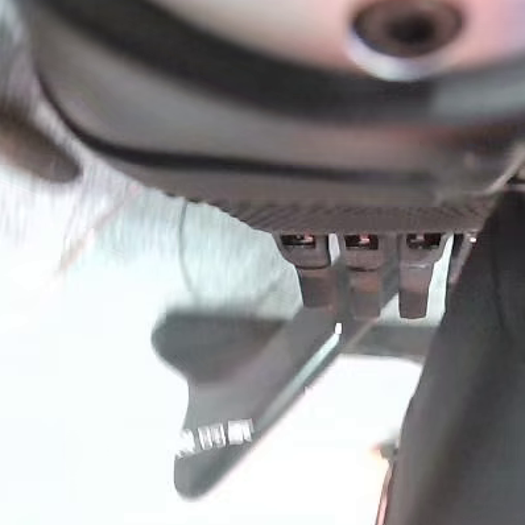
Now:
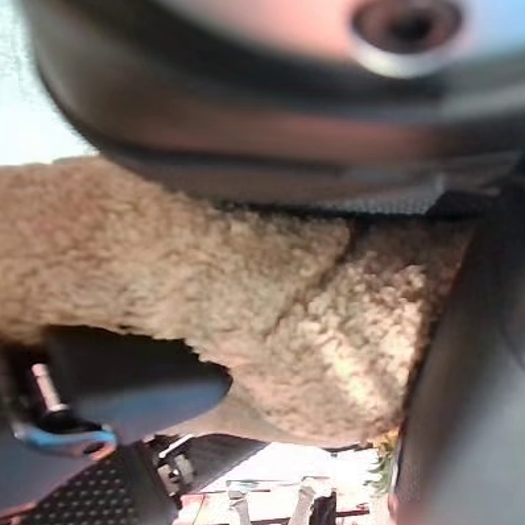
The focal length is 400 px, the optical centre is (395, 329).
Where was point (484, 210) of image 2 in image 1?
on the gripper
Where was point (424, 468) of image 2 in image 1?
on the gripper
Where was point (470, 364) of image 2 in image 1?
on the gripper
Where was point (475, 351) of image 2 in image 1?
on the gripper
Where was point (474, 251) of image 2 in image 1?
on the gripper
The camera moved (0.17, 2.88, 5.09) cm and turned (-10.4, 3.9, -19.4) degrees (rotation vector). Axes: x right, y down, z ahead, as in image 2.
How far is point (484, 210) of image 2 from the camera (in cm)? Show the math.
In image 1: it moves with the camera, so can't triangulate
Depth by eye ≈ 7.0 cm
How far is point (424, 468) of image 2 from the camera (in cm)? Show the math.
In image 1: it moves with the camera, so can't triangulate
Depth by eye ≈ 8.6 cm
